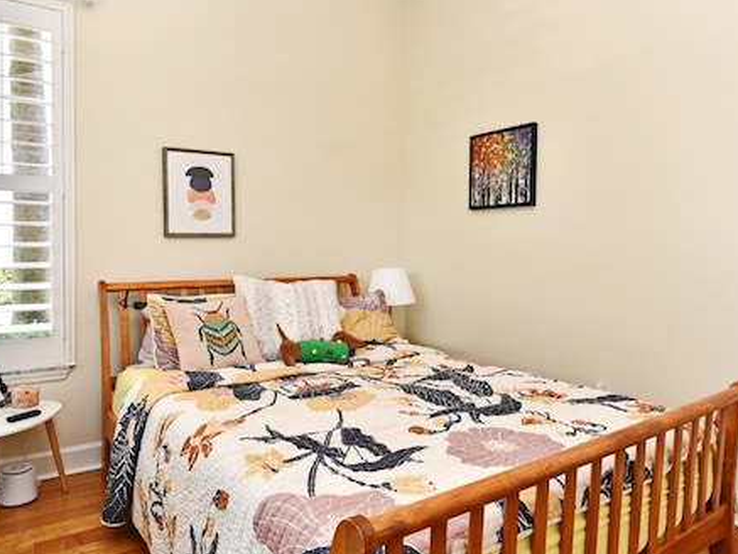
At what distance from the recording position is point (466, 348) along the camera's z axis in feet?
11.8

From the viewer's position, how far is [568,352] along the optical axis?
119 inches

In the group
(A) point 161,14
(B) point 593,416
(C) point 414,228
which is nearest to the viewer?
(B) point 593,416

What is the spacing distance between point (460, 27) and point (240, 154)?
5.37ft

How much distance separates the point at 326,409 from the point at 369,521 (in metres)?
1.03

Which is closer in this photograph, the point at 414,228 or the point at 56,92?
the point at 56,92

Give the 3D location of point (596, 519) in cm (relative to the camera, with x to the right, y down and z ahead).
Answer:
(58, 62, 147)

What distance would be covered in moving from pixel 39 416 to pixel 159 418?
2.42 feet

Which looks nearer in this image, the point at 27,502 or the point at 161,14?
the point at 27,502

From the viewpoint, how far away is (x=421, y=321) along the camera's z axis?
3.91 meters

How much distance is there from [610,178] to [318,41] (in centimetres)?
199

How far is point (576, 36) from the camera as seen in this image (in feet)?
9.57

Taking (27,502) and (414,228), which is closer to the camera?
(27,502)

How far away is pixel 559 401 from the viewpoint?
2.15 m

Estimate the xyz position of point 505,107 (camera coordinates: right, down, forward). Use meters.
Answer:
(0.80, -1.00, 3.28)

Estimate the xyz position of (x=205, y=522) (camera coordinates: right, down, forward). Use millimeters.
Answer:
(-456, 680, 1506)

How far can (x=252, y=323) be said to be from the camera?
281cm

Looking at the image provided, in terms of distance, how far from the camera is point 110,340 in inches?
111

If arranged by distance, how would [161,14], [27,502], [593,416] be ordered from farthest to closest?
[161,14]
[27,502]
[593,416]

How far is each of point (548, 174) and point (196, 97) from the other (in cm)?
202

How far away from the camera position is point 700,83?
98.1 inches

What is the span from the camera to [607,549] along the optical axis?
5.14ft

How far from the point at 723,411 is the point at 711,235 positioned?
885mm
